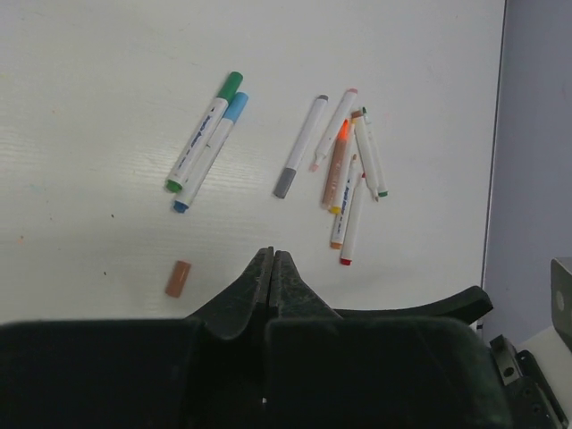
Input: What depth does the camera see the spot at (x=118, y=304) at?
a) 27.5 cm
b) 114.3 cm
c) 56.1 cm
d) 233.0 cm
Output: a
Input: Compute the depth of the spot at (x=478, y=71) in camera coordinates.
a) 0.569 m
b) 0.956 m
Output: a
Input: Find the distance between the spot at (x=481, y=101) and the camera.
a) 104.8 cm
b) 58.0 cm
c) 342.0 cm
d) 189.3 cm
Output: b
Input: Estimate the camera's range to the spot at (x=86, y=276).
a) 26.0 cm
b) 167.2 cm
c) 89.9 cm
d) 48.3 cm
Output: a
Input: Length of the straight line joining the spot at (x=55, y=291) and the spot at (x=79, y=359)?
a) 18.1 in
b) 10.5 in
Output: b
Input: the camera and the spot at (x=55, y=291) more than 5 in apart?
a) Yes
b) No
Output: a
